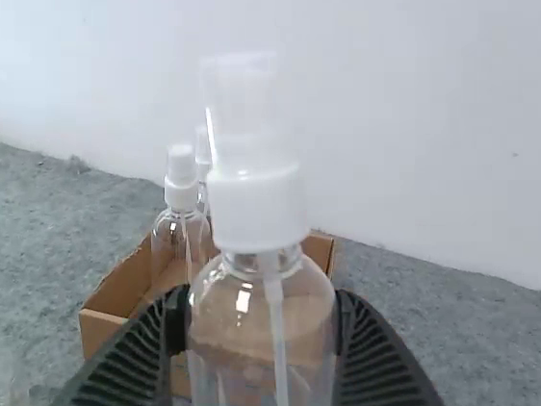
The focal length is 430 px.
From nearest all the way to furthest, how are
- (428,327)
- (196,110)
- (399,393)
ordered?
(399,393) < (428,327) < (196,110)

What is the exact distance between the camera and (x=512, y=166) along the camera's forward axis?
426 millimetres

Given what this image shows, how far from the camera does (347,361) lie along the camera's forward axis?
0.096 meters

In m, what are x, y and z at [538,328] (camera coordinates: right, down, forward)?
(0.247, 0.116, 0.399)

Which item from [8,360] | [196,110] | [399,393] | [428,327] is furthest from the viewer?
[196,110]

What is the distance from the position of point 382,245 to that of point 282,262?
0.424m

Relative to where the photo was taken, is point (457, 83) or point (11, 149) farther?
point (11, 149)

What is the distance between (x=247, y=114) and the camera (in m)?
0.085

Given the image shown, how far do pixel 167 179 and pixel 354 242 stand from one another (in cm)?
27.7

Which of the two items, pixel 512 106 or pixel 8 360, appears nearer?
pixel 8 360

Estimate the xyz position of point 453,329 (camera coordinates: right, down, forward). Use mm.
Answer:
(163, 112, 384)

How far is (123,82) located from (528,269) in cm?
50.6

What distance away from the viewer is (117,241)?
0.446 m

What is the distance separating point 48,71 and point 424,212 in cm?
49.7

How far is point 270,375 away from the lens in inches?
3.86

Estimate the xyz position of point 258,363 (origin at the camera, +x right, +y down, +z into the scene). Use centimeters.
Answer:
(-0.3, 3.6, 9.7)

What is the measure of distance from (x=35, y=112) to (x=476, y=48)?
0.548 metres

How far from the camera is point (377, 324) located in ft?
0.352

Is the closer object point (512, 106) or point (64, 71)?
point (512, 106)

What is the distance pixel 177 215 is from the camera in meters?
0.303

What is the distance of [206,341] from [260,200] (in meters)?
0.038

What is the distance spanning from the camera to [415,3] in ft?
1.320

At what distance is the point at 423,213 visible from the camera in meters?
0.473
